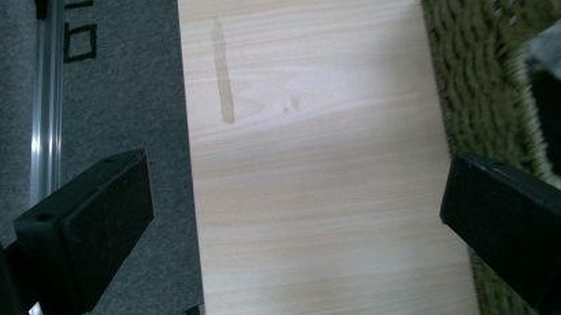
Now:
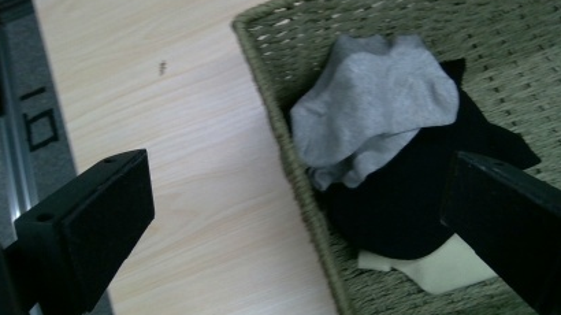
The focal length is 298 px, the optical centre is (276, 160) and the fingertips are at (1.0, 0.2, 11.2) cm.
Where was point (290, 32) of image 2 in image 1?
out of view
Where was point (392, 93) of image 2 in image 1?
out of view
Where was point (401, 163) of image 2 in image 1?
out of view
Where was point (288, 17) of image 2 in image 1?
out of view
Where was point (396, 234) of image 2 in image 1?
out of view
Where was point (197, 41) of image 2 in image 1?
out of view
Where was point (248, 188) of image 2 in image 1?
[382, 83]
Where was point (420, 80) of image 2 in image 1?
out of view
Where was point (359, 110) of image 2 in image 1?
out of view
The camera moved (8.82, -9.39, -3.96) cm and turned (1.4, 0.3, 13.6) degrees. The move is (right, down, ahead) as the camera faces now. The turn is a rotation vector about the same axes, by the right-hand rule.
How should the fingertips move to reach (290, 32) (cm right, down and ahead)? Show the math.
Match in image 1: out of view, so can't triangulate
Depth: about 18.1 cm
Right of the camera = (x - centre x) * depth / focal length = (290 - 276) * 18.1 / 298 = 0.9 cm
Down from the camera = (y - centre y) * depth / focal length = (32 - 160) * 18.1 / 298 = -7.8 cm
Offset = (right, down, depth) - fingertips = (0.9, -7.8, 18.1) - (1.0, 0.2, 11.2) = (-0.1, -8.0, 6.9) cm
If I closed now, would that point be between the fingertips? no
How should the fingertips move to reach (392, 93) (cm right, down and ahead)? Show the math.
Match in image 1: out of view, so can't triangulate
Depth: about 19.9 cm
Right of the camera = (x - centre x) * depth / focal length = (392 - 276) * 19.9 / 298 = 7.7 cm
Down from the camera = (y - centre y) * depth / focal length = (93 - 160) * 19.9 / 298 = -4.5 cm
Offset = (right, down, depth) - fingertips = (7.7, -4.5, 19.9) - (1.0, 0.2, 11.2) = (6.7, -4.7, 8.7) cm
If I closed now, would that point be between the fingertips? no
